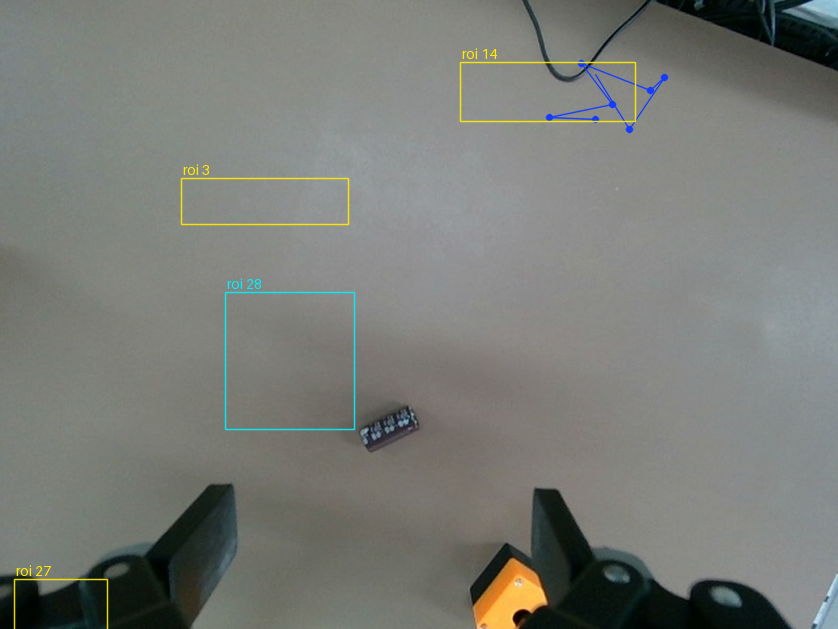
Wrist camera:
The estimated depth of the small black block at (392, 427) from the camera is 22.0 inches.
